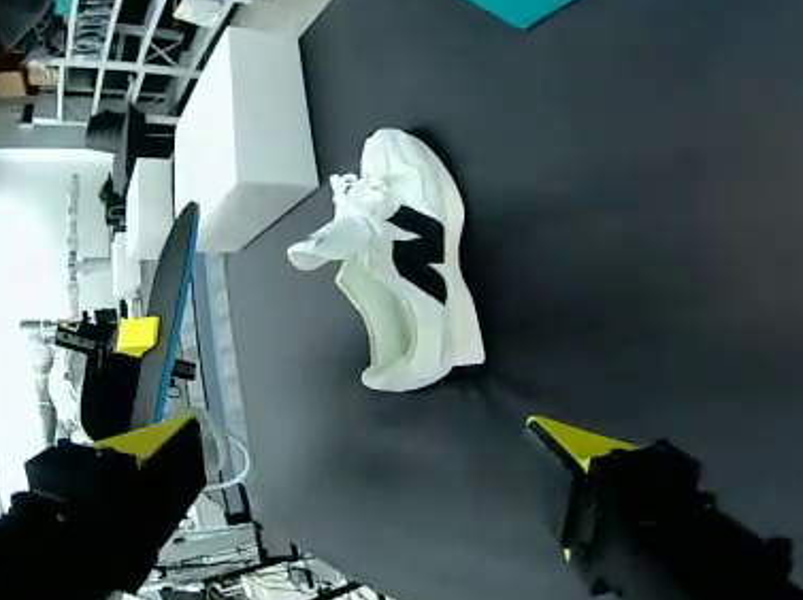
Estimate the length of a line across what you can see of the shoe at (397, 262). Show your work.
Physical span ≈ 23.5 cm
Endpoints: (345, 175), (459, 365)
Apparent span = √((459 − 345)² + (365 − 175)²) = 222 px
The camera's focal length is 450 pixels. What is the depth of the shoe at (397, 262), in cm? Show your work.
Distance from the camera = focal length × physical span / apparent span = 450 × 23.5 / 222 = 47.6 cm
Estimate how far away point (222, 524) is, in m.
2.076
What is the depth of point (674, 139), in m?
0.280
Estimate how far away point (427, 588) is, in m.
0.499
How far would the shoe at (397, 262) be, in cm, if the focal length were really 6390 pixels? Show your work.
Distance from the camera = focal length × physical span / apparent span = 6390 × 23.5 / 222 = 676.4 cm
